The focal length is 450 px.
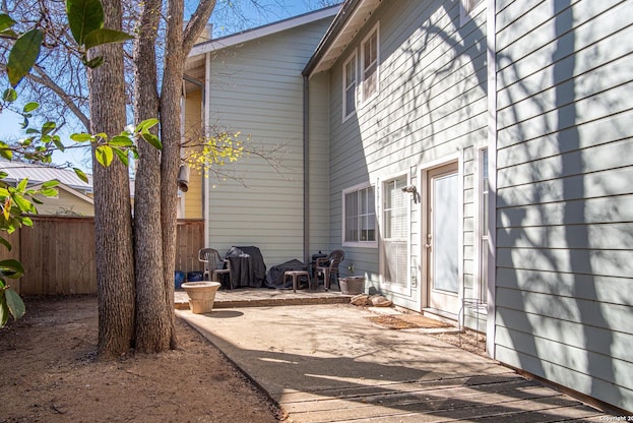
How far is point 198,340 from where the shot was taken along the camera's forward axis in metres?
4.74

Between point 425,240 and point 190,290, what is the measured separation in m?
3.27

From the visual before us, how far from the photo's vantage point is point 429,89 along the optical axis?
572cm

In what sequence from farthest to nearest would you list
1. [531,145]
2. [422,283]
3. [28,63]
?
[422,283] → [531,145] → [28,63]

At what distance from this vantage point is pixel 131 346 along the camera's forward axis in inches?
159

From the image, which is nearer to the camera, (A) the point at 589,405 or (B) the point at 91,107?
(A) the point at 589,405

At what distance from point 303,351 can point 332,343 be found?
0.45 m

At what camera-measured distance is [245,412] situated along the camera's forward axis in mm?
2838

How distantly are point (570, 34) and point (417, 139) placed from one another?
2.94 metres

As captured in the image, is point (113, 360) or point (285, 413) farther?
point (113, 360)

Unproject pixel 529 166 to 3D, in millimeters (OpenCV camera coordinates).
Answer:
(1682, -356, 3505)

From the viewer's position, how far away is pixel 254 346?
449cm

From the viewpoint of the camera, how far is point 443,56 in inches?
212

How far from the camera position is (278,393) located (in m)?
3.11

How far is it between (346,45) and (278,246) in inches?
170

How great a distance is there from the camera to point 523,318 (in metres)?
3.51

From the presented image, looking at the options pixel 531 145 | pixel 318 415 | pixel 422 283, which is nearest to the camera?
pixel 318 415

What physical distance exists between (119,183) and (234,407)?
86.7 inches

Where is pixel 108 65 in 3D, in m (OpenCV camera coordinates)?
(-1.80, -1.26, 3.85)

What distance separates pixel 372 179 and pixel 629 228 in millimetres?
5076

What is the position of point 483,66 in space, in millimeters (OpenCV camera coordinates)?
(1707, -1483, 4555)

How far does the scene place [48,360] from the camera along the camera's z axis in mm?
3932

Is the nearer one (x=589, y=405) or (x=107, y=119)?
(x=589, y=405)
